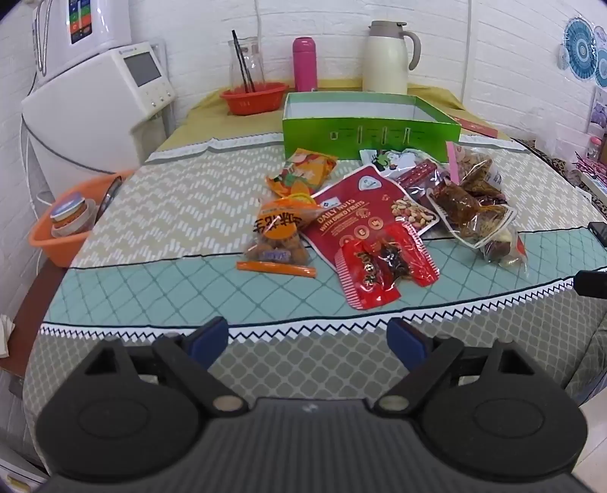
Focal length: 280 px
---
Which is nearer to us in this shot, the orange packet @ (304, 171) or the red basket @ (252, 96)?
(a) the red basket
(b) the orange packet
b
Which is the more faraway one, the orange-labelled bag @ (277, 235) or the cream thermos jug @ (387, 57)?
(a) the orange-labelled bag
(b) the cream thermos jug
b
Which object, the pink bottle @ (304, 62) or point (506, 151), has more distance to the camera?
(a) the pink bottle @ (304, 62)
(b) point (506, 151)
a
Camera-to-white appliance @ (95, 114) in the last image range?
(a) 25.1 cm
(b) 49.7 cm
b
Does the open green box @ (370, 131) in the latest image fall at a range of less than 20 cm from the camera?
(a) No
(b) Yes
a
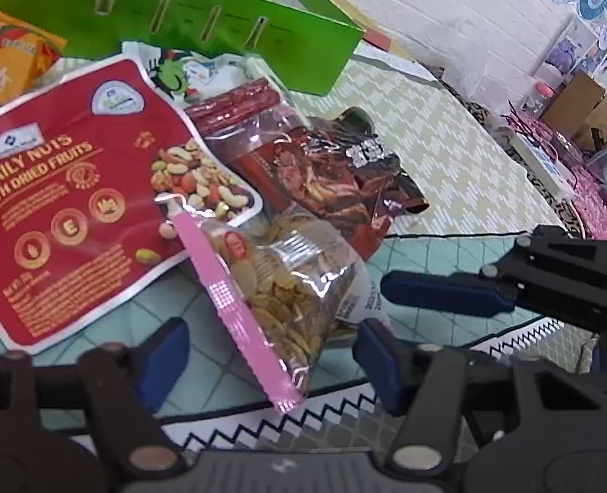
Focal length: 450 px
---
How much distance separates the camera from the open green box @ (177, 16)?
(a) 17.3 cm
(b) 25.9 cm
b
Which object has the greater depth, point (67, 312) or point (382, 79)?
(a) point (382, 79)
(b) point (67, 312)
a
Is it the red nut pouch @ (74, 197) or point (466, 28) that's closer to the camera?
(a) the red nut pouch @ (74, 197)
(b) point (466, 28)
a
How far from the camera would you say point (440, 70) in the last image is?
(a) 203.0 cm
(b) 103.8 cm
b
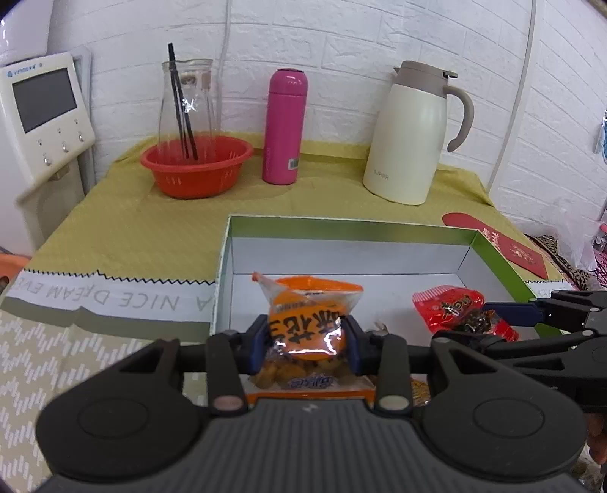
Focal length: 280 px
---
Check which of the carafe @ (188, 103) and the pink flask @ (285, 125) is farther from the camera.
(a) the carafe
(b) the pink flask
b
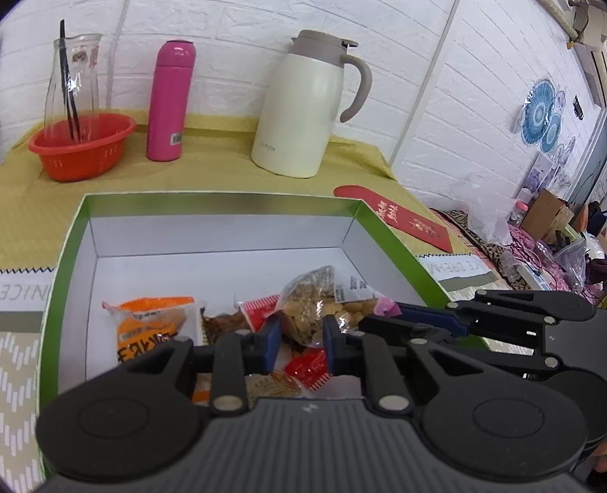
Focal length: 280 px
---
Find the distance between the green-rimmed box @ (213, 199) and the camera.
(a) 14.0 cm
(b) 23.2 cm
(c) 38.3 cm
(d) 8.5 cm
b
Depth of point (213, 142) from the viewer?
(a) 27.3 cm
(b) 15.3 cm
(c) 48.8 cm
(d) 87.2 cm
c
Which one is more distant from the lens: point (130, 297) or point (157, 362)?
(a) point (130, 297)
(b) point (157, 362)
a
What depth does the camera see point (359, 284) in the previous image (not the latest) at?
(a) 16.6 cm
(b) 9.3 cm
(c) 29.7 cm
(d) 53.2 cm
c
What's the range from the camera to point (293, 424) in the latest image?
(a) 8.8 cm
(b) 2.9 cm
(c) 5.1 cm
c
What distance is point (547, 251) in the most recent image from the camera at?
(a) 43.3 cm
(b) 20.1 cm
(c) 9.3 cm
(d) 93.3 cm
d
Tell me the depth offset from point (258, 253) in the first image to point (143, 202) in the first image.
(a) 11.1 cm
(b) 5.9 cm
a
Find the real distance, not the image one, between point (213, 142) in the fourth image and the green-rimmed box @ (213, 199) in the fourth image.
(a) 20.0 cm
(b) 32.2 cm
b
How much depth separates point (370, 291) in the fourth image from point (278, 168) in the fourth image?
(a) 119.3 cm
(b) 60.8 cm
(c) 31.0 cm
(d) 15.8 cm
c
